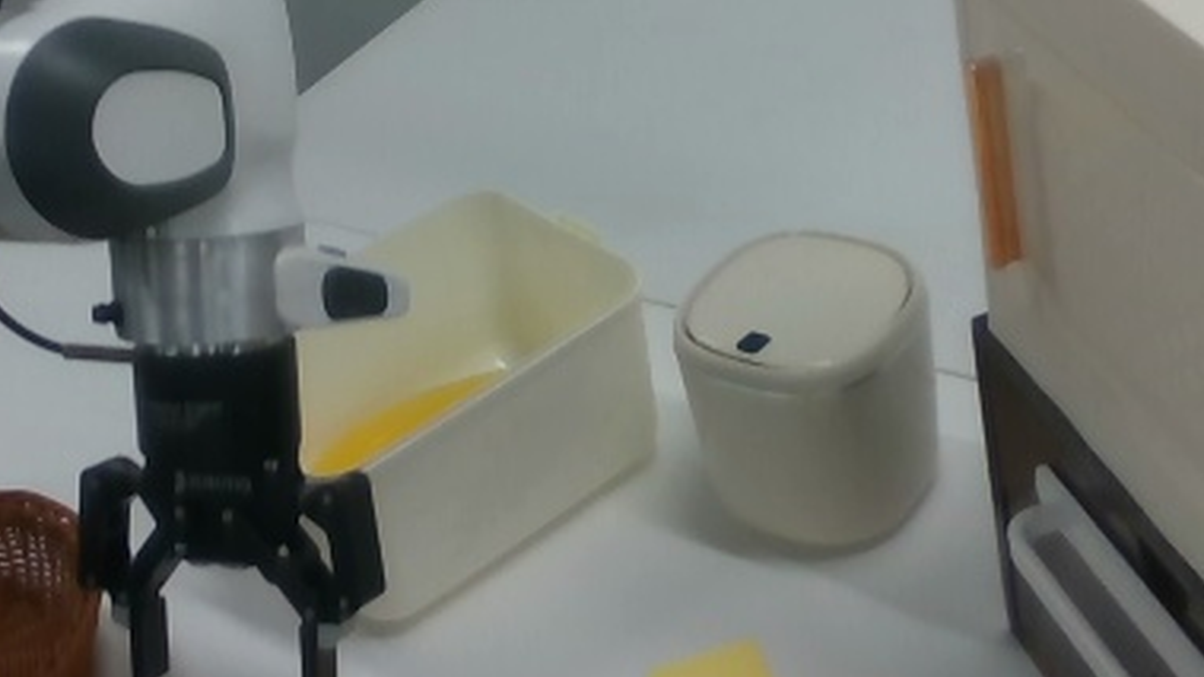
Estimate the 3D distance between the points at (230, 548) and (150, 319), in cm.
11.7
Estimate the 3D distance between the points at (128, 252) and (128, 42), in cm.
11.3
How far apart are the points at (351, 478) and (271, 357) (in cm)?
6.5
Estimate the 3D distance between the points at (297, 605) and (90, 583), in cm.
11.2
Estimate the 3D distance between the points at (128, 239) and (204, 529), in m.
0.142
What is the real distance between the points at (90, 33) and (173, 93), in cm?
4.0
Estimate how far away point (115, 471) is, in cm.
90.8
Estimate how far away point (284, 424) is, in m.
0.868
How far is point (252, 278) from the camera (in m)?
0.840
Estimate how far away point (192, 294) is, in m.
0.833
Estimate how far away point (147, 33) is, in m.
0.783
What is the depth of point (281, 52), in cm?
84.8
